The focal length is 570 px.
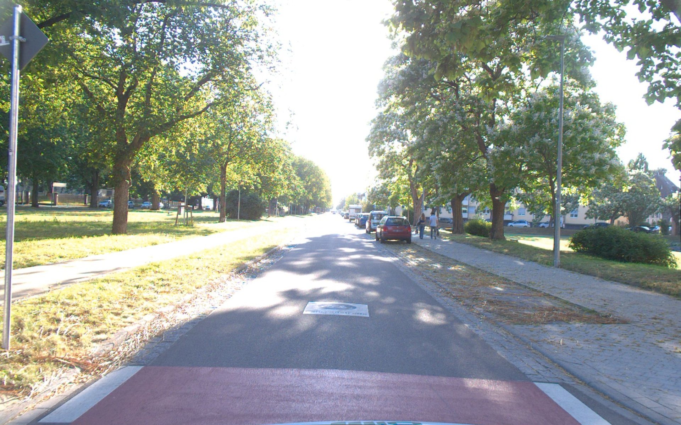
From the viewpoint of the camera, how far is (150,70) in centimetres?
1844

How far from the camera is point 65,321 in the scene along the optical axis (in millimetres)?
6804

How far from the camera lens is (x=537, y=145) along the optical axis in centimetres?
2162

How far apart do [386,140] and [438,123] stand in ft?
94.6

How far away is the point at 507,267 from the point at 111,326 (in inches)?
531

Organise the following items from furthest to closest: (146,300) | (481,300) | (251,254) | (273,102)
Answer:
(273,102) > (251,254) > (481,300) > (146,300)

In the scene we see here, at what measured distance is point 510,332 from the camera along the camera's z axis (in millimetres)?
7936

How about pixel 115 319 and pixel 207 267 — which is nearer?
pixel 115 319

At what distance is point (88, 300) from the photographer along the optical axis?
7.94m

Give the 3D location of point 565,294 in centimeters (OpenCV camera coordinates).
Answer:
(447, 165, 1165)

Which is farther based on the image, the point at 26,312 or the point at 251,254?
the point at 251,254

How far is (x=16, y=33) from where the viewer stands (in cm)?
548

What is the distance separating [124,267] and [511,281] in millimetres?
9061

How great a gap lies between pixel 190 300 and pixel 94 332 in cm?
279

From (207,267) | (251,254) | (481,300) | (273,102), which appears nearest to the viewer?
(481,300)

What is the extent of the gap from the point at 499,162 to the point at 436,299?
46.6ft

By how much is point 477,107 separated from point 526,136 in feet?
10.3

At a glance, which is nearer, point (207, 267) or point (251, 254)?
point (207, 267)

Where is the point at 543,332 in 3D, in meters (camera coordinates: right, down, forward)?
(2.68, 1.61, 7.79)

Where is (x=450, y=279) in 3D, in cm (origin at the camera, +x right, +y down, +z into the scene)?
(263, 170, 1439)

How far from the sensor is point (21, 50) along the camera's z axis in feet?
17.7

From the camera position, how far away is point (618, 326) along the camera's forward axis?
8.26 metres

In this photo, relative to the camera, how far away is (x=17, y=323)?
6.20m
